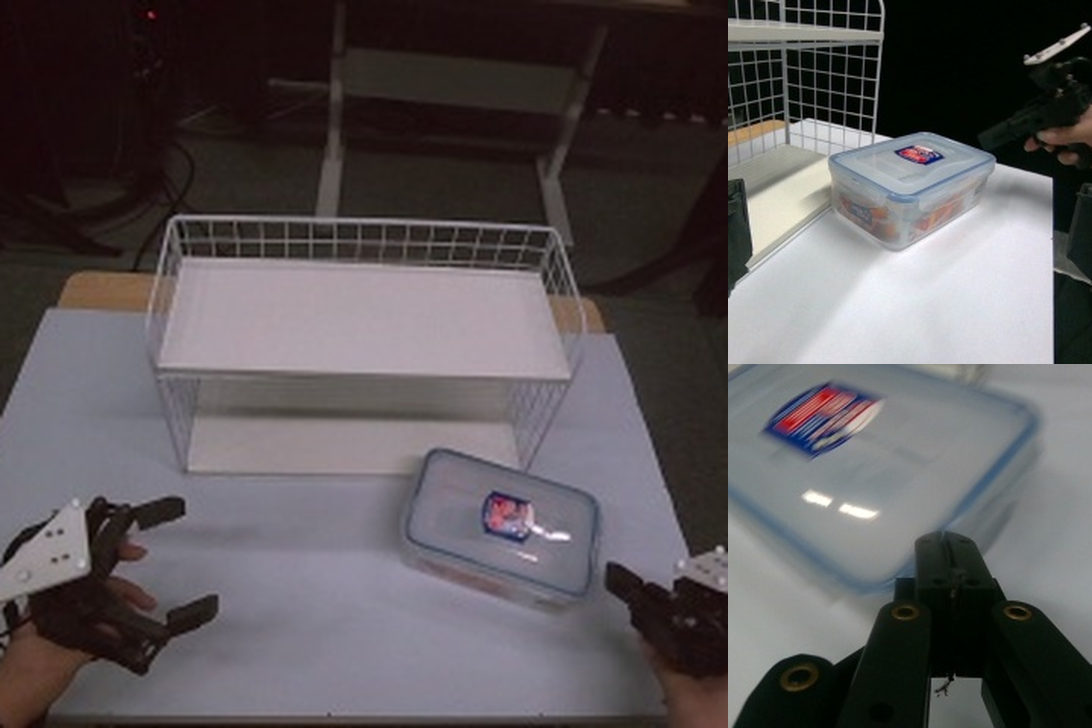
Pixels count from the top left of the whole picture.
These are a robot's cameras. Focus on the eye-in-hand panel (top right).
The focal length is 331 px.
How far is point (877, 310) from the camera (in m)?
0.27
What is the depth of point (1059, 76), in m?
0.39
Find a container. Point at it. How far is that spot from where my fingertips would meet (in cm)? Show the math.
Where the fingertips would meet: pixel (906, 203), depth ~ 11.4 cm
Container: pixel (910, 185), depth ~ 32.6 cm
Forward = object depth - fingertip depth = 32.6 - 11.4 = 21.2 cm
Right of the fingertips ~ 2.3 cm
Down from the fingertips ~ -0.4 cm
Distance = sqrt(forward**2 + right**2 + down**2) = sqrt(21.2**2 + 2.3**2 + (-0.4)**2) = 21.3 cm
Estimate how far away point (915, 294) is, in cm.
28.7
